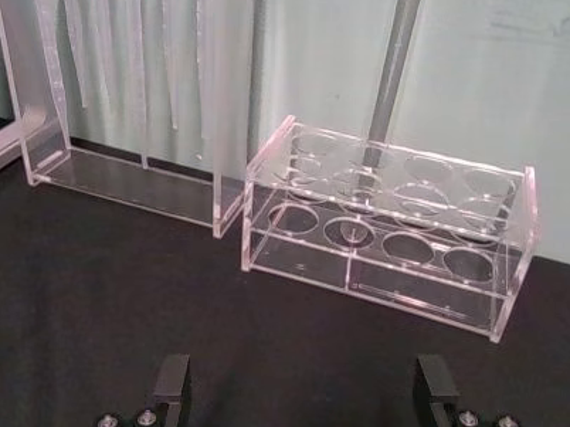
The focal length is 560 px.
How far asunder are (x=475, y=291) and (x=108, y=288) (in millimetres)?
215

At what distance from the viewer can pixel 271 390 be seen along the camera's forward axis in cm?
27.6

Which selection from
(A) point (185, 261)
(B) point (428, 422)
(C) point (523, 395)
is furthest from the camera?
(A) point (185, 261)

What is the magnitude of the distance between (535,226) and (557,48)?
0.334 feet

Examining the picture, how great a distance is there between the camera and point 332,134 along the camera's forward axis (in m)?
0.37

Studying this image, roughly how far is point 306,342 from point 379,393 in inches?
1.83

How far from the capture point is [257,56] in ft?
1.23

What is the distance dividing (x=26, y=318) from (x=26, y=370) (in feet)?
0.12

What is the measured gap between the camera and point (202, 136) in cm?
41.9

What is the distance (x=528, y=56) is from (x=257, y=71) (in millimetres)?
171

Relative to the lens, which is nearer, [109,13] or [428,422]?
[428,422]

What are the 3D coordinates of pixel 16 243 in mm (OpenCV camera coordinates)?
(-170, 19, 350)

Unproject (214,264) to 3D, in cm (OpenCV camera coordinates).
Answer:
(-4.4, 3.2, 34.8)

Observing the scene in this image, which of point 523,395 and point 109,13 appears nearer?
point 523,395

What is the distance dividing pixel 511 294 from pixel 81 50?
33.4cm

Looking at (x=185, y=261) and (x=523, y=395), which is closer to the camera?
(x=523, y=395)

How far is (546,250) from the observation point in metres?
0.38

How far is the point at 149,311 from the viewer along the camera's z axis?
0.31m

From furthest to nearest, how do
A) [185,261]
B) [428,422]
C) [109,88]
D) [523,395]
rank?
[109,88]
[185,261]
[523,395]
[428,422]

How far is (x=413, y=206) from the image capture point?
0.37 metres

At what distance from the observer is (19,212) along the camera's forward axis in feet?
1.24

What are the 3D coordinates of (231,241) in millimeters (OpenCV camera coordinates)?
(-35, 18, 369)

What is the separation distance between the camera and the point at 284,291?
334mm
